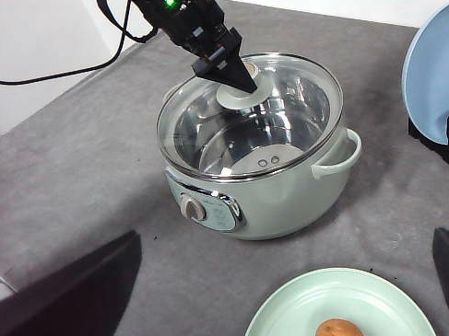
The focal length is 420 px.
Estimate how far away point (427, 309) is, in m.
0.45
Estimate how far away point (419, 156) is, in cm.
60.9
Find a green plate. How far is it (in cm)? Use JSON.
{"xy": [399, 333], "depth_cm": 43.5}
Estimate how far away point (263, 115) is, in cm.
62.4
